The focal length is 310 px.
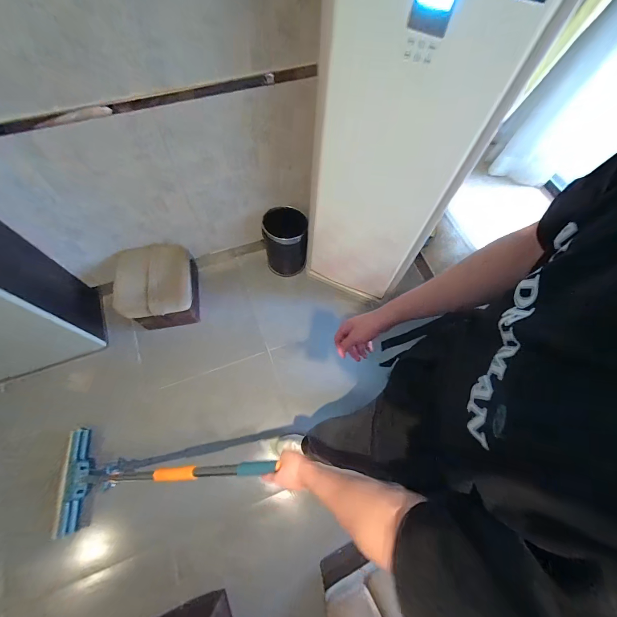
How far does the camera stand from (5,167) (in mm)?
928

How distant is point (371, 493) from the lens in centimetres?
40.4

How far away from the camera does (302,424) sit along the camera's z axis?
1.415 m

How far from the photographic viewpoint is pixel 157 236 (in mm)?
1392

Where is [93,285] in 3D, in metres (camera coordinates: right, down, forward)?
(-0.996, -0.108, 1.421)

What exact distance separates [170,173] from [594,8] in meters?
1.229

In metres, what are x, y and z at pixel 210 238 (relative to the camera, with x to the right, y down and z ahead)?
(-0.484, -0.346, 1.514)

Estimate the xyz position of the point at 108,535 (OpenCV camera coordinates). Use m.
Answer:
(-0.824, 0.936, 1.264)

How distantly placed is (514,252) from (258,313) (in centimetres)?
134.2

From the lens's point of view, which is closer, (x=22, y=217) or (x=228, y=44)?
(x=228, y=44)

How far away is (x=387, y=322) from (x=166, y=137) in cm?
95.8

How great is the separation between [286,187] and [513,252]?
3.774 ft

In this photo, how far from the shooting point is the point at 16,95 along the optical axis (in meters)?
0.815

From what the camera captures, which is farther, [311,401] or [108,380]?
[108,380]

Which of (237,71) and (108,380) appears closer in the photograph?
(237,71)

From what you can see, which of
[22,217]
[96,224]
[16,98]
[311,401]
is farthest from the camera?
[311,401]

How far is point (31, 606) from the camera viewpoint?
129.1 centimetres

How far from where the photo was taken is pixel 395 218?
1174 millimetres

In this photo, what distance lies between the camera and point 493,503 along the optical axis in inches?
8.55

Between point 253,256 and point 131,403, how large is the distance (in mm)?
932

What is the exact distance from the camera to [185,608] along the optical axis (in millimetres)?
1116

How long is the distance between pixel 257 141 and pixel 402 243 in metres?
0.686

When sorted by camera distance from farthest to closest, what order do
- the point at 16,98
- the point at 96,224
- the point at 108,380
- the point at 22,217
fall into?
1. the point at 108,380
2. the point at 96,224
3. the point at 22,217
4. the point at 16,98
